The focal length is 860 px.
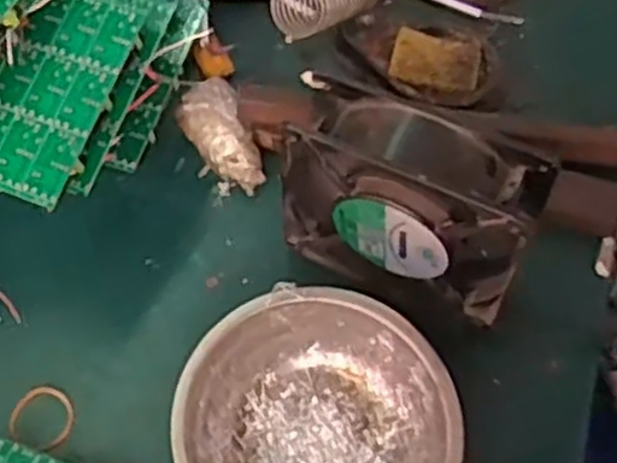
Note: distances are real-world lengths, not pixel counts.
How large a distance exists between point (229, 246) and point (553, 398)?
187mm

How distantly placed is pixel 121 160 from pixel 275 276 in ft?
0.357

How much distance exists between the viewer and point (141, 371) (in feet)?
1.511

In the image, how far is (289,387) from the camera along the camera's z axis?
451 mm

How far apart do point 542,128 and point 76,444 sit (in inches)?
12.43

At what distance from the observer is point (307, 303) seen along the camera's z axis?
1.435ft

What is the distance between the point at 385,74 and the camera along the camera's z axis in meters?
0.542

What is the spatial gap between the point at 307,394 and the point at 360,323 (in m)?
0.047

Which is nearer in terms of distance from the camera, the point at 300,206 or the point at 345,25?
the point at 300,206

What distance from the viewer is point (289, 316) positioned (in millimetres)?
441

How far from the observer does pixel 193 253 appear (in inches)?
19.42

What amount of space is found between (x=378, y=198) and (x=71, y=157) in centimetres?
14.8

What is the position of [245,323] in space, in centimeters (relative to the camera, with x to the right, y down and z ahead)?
(-3.2, 4.5, 43.6)

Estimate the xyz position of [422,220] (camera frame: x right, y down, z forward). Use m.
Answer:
(0.052, -0.006, 0.403)

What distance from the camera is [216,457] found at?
0.425 metres

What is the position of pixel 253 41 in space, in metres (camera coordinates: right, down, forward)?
(-0.037, -0.129, 0.570)

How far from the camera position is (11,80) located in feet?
1.378

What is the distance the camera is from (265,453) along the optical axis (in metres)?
0.436

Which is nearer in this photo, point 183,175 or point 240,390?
point 240,390

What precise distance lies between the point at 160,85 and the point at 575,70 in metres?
0.351
